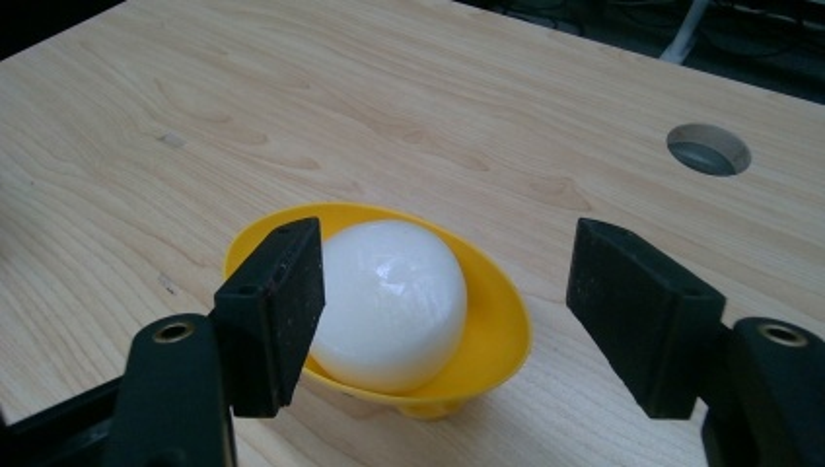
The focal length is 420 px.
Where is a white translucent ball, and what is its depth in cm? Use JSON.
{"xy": [390, 325], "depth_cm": 14.5}
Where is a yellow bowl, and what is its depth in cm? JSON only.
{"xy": [493, 349], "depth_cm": 15.8}
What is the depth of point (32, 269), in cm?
24.7
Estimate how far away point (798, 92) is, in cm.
133.2
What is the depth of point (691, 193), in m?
0.25
